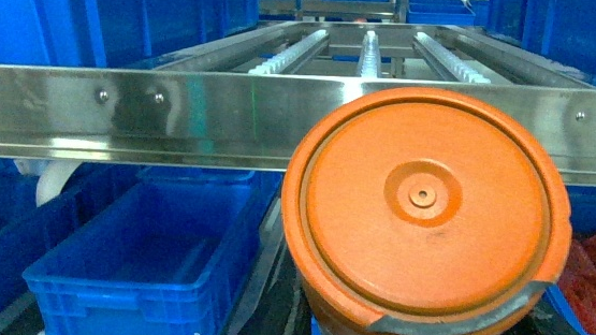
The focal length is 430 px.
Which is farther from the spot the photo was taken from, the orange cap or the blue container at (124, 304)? The blue container is the farther one.
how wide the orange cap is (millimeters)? I'd say 44 mm.
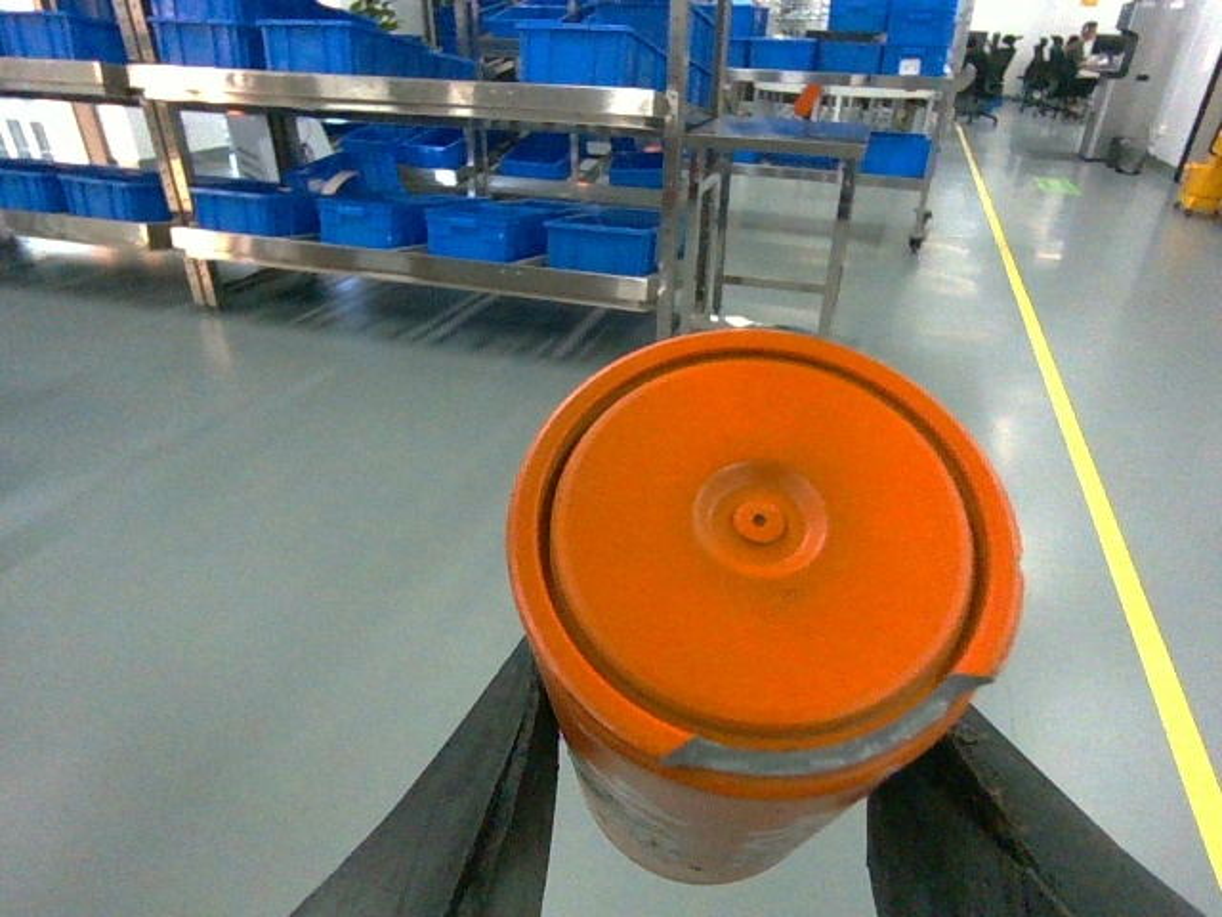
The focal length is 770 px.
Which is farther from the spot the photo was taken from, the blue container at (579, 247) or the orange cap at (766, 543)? The blue container is the farther one.
